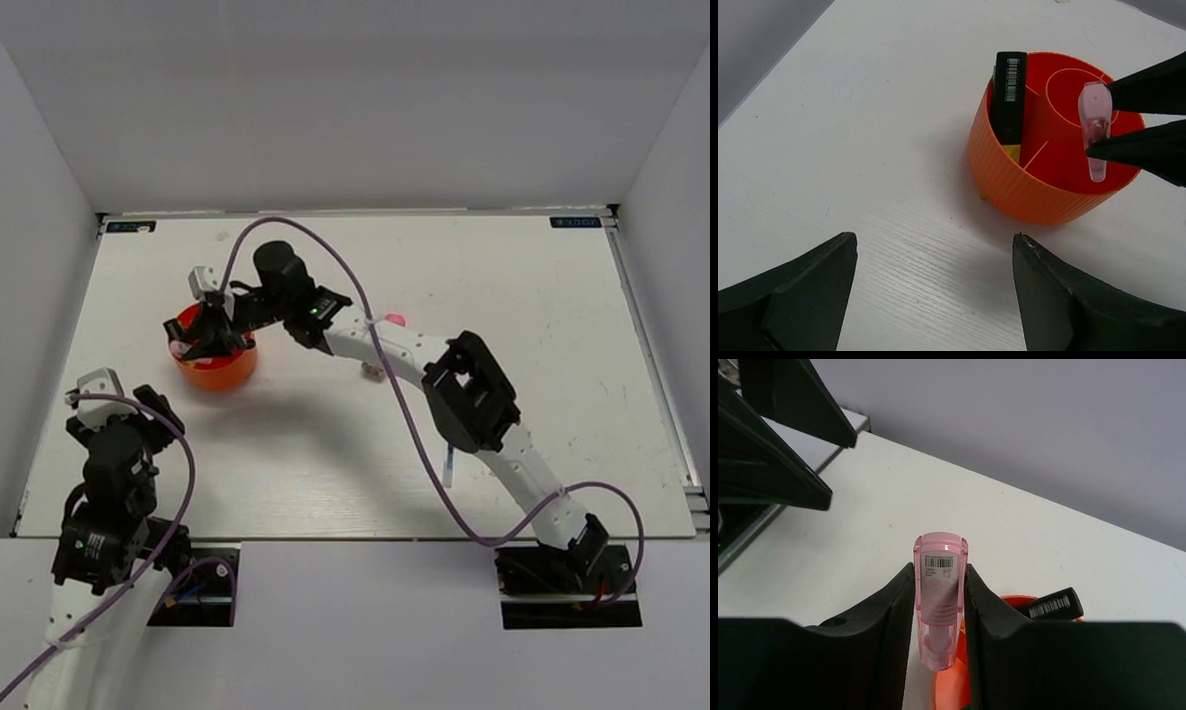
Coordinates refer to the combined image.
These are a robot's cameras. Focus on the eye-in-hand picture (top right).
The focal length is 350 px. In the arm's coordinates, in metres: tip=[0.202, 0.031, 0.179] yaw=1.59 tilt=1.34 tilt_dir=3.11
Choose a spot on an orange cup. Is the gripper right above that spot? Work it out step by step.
Orange cup: pixel (1024, 184)
Where the gripper would land: (900, 307)
Error right in the image ≈ 0.087 m
Error up in the image ≈ 0.085 m
Image right, in the arm's axes = (cos(yaw), sin(yaw)) = (cos(1.59), sin(1.59)) = (-0.019, 1.000)
Image up, in the arm's axes = (-sin(yaw), cos(yaw)) = (-1.000, -0.019)
Move = error right × image right + error up × image up = 0.087 × (-0.019, 1.000) + 0.085 × (-1.000, -0.019) = (-0.087, 0.085) m
Target = tip + move = (0.202, 0.031) + (-0.087, 0.085) = (0.115, 0.116) m
Distance to move = √((-0.087)² + 0.085²) = 0.122 m
Lined up (within 0.02 m)? 0.122 ≥ 0.02, so no
